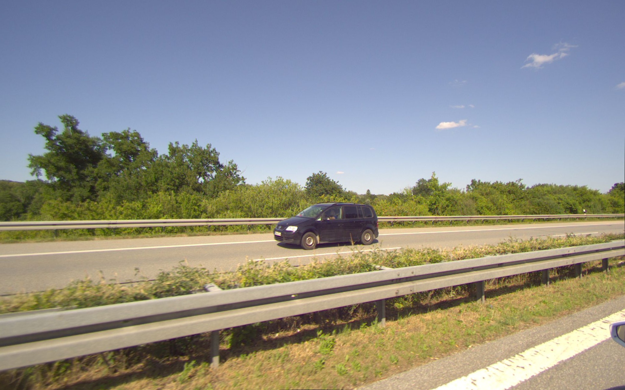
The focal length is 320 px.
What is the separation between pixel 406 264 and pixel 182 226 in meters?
16.5

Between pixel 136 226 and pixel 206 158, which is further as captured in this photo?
pixel 206 158

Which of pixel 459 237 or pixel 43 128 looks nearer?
pixel 459 237

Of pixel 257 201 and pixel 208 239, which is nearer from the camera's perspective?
pixel 208 239

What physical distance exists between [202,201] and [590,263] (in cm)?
1810

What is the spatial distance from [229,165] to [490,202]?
35.3m

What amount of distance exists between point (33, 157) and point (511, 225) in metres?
61.8

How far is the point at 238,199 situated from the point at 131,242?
29.8 feet

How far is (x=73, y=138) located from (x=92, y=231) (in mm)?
45985

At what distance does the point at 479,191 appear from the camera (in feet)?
114

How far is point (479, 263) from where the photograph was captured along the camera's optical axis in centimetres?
432

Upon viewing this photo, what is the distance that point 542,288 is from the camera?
537 cm

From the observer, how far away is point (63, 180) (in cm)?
5164

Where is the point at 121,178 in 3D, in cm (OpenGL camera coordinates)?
(-2648, 241, -4381)

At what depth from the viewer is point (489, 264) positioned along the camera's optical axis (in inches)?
178

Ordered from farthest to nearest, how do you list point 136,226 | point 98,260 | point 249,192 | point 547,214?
1. point 547,214
2. point 249,192
3. point 136,226
4. point 98,260

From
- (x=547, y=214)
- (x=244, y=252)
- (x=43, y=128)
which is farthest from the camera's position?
(x=43, y=128)

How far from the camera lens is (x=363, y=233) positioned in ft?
41.7

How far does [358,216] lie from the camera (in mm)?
12652

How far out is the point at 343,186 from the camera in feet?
152

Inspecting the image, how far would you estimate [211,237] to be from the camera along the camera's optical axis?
13358 millimetres

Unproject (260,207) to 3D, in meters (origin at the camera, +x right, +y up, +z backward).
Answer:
(-3.66, -0.68, -21.66)

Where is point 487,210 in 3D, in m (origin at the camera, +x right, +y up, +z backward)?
(17.20, -1.22, -32.01)
